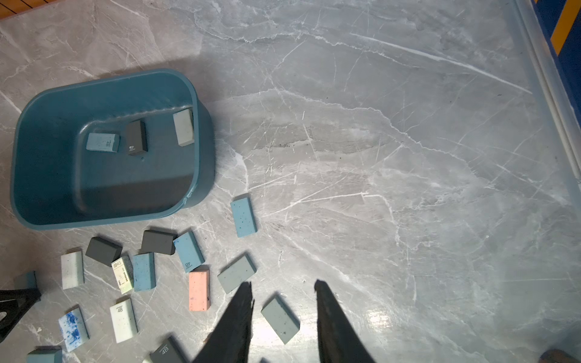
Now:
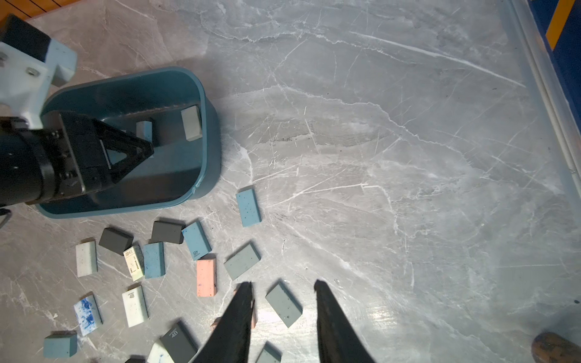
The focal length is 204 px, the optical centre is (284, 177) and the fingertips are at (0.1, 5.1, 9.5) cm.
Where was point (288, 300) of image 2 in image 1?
[284, 314]
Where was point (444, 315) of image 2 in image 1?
[448, 331]
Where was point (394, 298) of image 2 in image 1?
[396, 313]
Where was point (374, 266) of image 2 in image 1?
[374, 280]
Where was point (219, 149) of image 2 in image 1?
[213, 155]
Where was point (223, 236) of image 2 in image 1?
[216, 246]
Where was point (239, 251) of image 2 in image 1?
[234, 263]
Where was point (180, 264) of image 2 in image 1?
[172, 276]
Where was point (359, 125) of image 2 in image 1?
[360, 131]
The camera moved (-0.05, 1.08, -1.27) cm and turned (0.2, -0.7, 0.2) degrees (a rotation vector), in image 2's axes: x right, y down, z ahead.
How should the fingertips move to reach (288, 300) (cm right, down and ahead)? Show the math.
Same point in image 1: (284, 314)
Lens distortion: small
Corrected for the turn = (284, 314) rotated by (-0.2, 0.7, -0.2) degrees = (287, 315)
Shift in y = 315 − 300 = 15 px
Pixels from centre = 315 − 177 = 138 px
Depth = (focal length × move down − pixels from centre × move ahead) / shift = (204 × 1.08 − 138 × (-1.27)) / 15 = (220.32 − (-175.26)) / 15 = 395.58 / 15 = 26.4 cm
Right of the camera ≈ 0.5 cm
Down from the camera ≈ 14.9 cm
From the fingertips = (right, down, depth) − fingertips = (0.5, 14.9, 26.4) − (0.1, 5.1, 9.5) = (0.4, 9.8, 16.9) cm
Between the fingers? no
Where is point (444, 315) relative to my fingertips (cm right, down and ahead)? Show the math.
Same point in image 1: (448, 331)
Lens distortion: small
Corrected for the turn = (448, 331) rotated by (-0.2, 0.7, -0.2) degrees = (453, 333)
Shift in y = 333 − 315 = 18 px
Pixels from centre = 333 − 177 = 156 px
Depth = (focal length × move down − pixels from centre × move ahead) / shift = (204 × 1.08 − 156 × (-1.27)) / 18 = (220.32 − (-198.12)) / 18 = 418.44 / 18 = 23.2 cm
Right of the camera ≈ 18.3 cm
Down from the camera ≈ 14.7 cm
From the fingertips = (right, down, depth) − fingertips = (18.3, 14.7, 23.2) − (0.1, 5.1, 9.5) = (18.2, 9.6, 13.7) cm
Between the fingers? no
